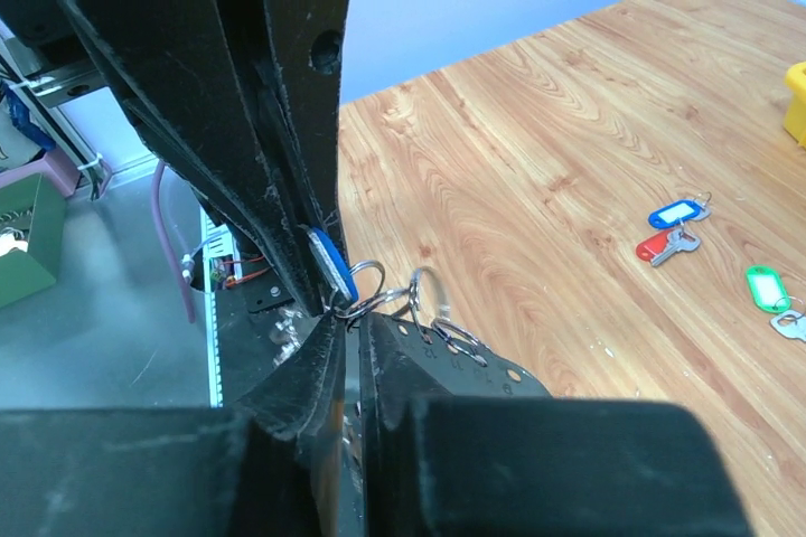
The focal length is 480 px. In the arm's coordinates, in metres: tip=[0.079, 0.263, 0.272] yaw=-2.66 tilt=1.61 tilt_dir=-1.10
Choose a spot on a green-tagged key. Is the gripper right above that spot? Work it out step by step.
Green-tagged key: pixel (770, 297)
Spot straight below the gripper: (333, 323)
Gap right in the picture ≈ 0.293 m
Gap up in the picture ≈ 0.152 m
Picture right, in the arm's axes = (cos(yaw), sin(yaw)) = (cos(-2.66), sin(-2.66)) = (-0.886, -0.463)
Picture up, in the arm's axes = (-sin(yaw), cos(yaw)) = (0.463, -0.886)
Move = gap right · picture right + gap up · picture up = 0.293 · (-0.886, -0.463) + 0.152 · (0.463, -0.886) = (-0.189, -0.270) m
New position = tip + move = (0.079, 0.263) + (-0.189, -0.270) = (-0.110, -0.007) m
Distance to move = √((-0.189)² + (-0.270)²) = 0.330 m
Lined up (within 0.02 m)? 0.330 ≥ 0.02, so no
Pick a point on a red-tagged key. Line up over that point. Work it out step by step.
Red-tagged key: pixel (652, 246)
Spot straight below the gripper: (333, 323)
Gap right in the picture ≈ 0.231 m
Gap up in the picture ≈ 0.224 m
Picture right, in the arm's axes = (cos(yaw), sin(yaw)) = (cos(-2.66), sin(-2.66)) = (-0.886, -0.463)
Picture up, in the arm's axes = (-sin(yaw), cos(yaw)) = (0.463, -0.886)
Move = gap right · picture right + gap up · picture up = 0.231 · (-0.886, -0.463) + 0.224 · (0.463, -0.886) = (-0.101, -0.305) m
New position = tip + move = (0.079, 0.263) + (-0.101, -0.305) = (-0.022, -0.042) m
Distance to move = √((-0.101)² + (-0.305)²) = 0.321 m
Lined up to begin with (within 0.02 m)? 0.321 ≥ 0.02, so no
